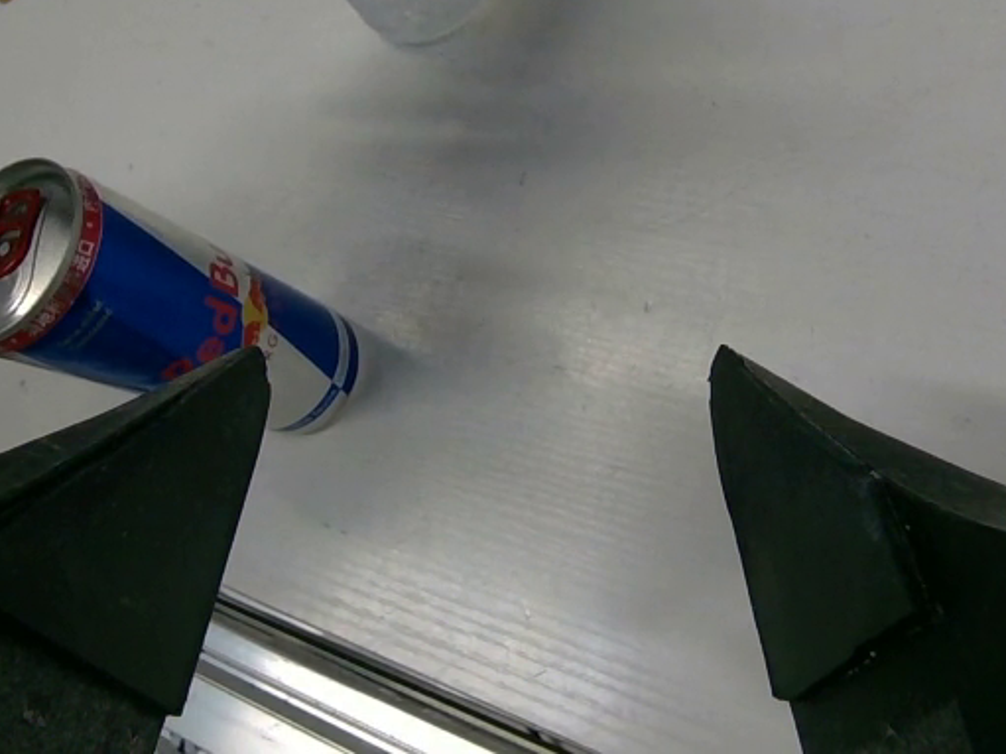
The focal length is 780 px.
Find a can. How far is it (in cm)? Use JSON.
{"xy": [60, 276], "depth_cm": 18.9}
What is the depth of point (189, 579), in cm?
11.6
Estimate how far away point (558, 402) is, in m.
0.267
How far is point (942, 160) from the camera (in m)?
0.244
